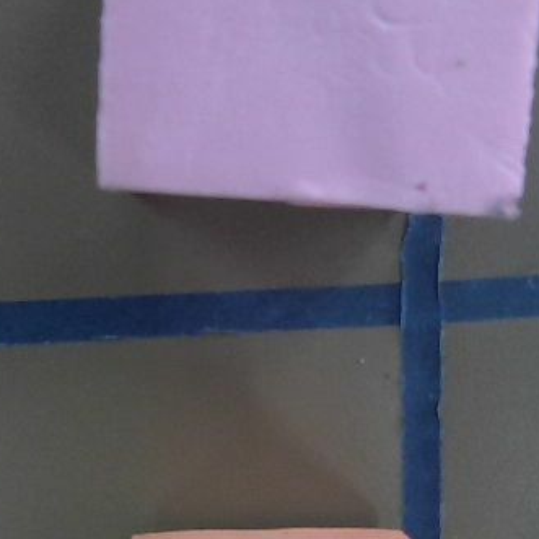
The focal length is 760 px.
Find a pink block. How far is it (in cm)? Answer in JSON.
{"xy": [324, 61], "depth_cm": 10.7}
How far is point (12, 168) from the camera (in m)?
0.162
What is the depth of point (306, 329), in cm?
17.4
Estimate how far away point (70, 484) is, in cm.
17.4
